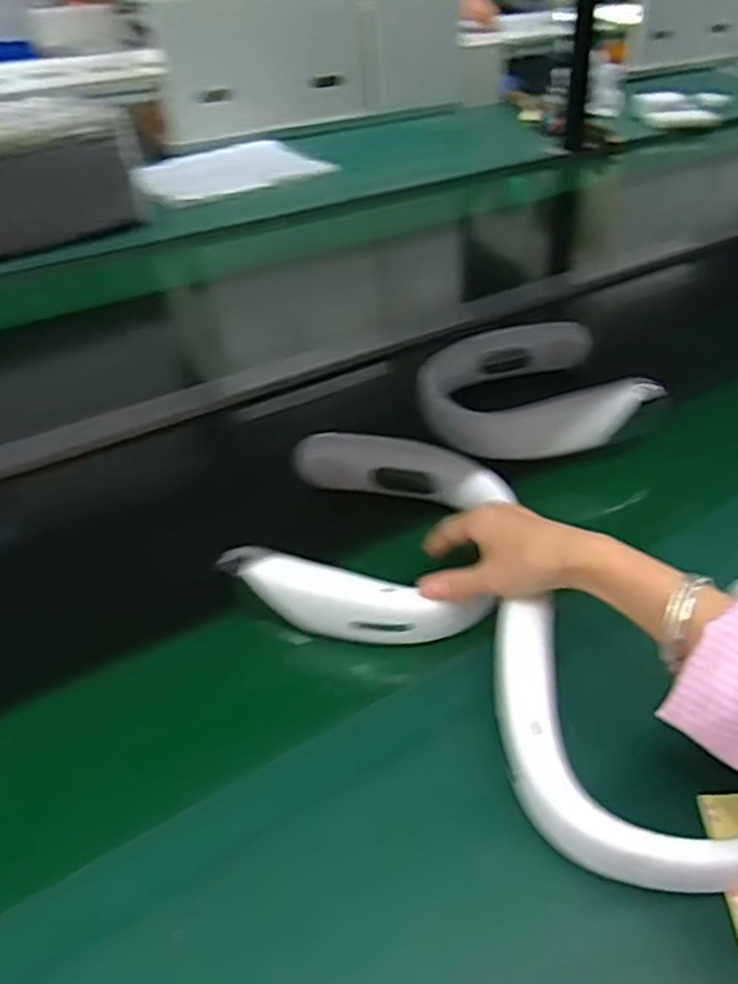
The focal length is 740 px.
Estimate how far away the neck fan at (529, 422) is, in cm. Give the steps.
Edge pixels: (425, 424), (665, 389)
True span ~ 23.7 cm
Span in the image = sqrt((665 - 425)**2 + (424 - 389)**2) = 243 px
Distance from the camera = focal length * true span / span in the image = 740 * 23.7 / 243 = 72.2 cm
